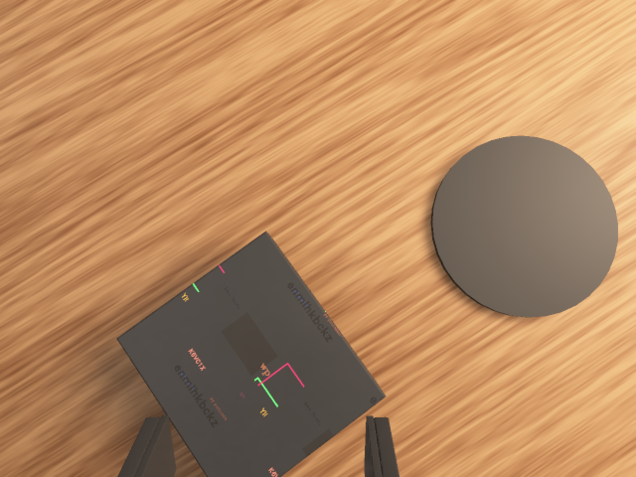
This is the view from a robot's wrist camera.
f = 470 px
Q: Is the box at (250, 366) less than 0.029 metres from the gripper's fingertips? Write 1 for yes and 0 for no.
A: 0
Q: What's the along-axis gap between the gripper tips and the coaster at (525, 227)? (Unit: m) Use a full sentence.
A: The approach depth from the fingertips to the coaster is about 0.127 metres.
Q: Estimate how far the point at (366, 101) sits to the left or right of the gripper tips. (Unit: m) Use a full sentence.
A: To line the gripper up with the point at (366, 101), it needs to move 0.039 metres right.
Q: how far up or down should you move the gripper, in its own frame, to line up on the coaster? (Unit: m) Use a full sentence.
A: In the wrist view, the vertical jog that puts the tool tip in line with the coaster is 0.018 metres up.
Q: How far must the arm move sideways so the gripper is aligned with the coaster? (Unit: m) Use a full sentence.
A: Measured sideways from the fingers, the position of the coaster is 0.119 metres right.
Q: I need to point straight at the point at (226, 174). How much left/right, how much up/down? (Unit: m) Use a full sentence.
A: Before approaching the point at (226, 174), the arm must first move 0.037 metres left and 0.040 metres up.
Q: For alignment with the point at (216, 171), is a rightward move of the end effector required? Write 1 for yes and 0 for no.
A: 0
